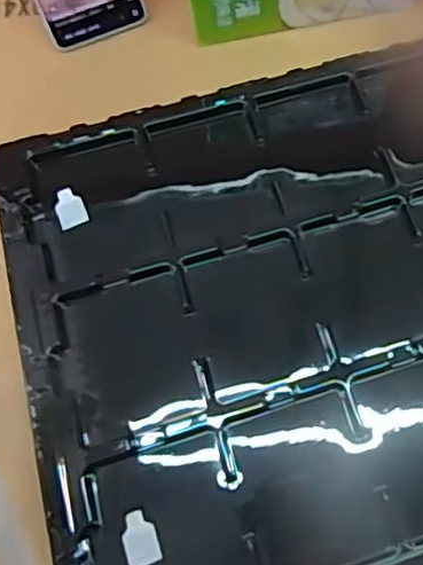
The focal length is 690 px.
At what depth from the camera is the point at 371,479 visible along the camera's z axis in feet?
1.40

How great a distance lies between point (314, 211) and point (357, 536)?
20.5 centimetres

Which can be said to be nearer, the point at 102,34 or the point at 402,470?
the point at 402,470

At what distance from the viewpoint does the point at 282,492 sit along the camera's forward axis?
0.43 meters

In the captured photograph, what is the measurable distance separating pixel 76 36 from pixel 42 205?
5.84 inches

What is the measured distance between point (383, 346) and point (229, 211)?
13.9 cm

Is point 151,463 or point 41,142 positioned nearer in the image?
point 151,463

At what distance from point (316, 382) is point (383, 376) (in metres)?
0.04

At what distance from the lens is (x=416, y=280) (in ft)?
1.52

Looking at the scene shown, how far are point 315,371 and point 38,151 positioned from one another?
24.5cm

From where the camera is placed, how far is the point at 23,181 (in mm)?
499

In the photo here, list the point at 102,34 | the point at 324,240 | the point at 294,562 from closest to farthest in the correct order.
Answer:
the point at 294,562 → the point at 324,240 → the point at 102,34

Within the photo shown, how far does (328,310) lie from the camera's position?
46.4 centimetres

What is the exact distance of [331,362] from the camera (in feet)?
1.48

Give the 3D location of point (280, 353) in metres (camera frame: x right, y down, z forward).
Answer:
(0.045, 0.045, 0.457)

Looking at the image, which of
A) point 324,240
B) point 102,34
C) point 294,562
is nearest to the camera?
point 294,562

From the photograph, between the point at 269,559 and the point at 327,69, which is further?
the point at 327,69

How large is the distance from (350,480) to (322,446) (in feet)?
0.08

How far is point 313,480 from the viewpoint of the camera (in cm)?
43.2

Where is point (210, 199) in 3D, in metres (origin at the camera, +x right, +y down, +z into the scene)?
(-0.001, -0.059, 0.490)

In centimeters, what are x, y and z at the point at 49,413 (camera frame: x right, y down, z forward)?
(-9.6, 7.6, 44.9)

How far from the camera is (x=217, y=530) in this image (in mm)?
433

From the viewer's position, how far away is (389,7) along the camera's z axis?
1.744 ft
